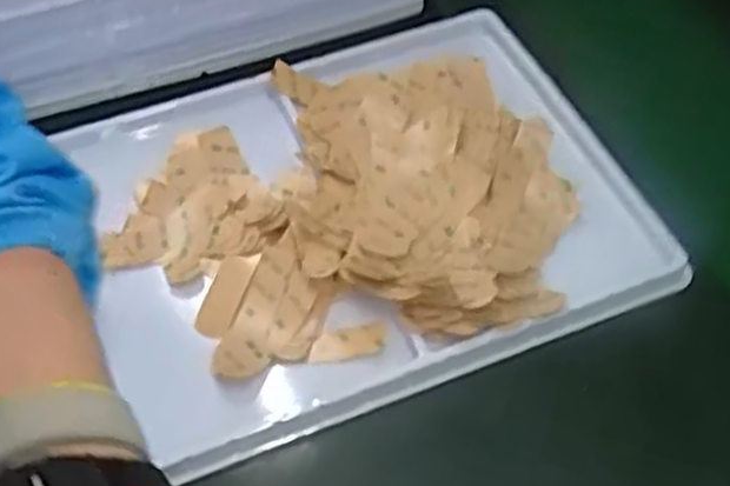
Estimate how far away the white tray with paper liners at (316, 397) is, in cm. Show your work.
Endpoints: (107, 361), (618, 166)
Physical span: about 32.2 cm
Apparent span = sqrt((618 - 107)^2 + (361 - 166)^2) = 547 px
Focal length: about 890 px
Distance = focal length * physical span / apparent span = 890 * 32.2 / 547 = 52.4 cm
